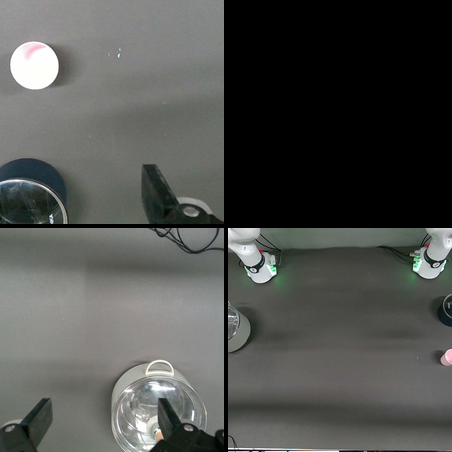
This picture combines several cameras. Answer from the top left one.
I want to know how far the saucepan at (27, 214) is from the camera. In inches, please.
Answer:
roughly 20.7 inches
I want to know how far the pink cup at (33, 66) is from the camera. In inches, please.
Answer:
roughly 18.4 inches
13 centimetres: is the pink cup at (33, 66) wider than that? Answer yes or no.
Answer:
no
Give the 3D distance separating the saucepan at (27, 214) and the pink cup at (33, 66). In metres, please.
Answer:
roughly 0.272 metres
